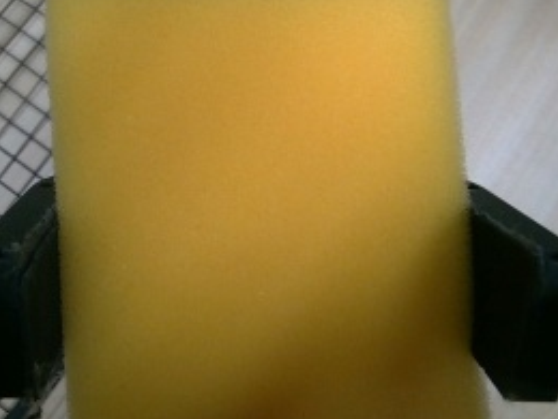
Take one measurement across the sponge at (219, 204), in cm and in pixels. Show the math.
Real size ≈ 6.7 cm
Endpoints: (61, 214), (464, 191)
Size in pixels = √((464 − 61)² + (214 − 191)²) = 404 px
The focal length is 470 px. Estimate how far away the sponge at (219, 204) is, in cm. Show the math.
Distance from the camera = focal length × real size / size in pixels = 470 × 6.7 / 404 = 7.8 cm
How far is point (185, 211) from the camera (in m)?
0.075
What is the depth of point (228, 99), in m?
0.076
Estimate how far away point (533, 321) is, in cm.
6.7
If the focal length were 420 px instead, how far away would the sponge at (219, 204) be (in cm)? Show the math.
Distance from the camera = focal length × real size / size in pixels = 420 × 6.7 / 404 = 7.0 cm
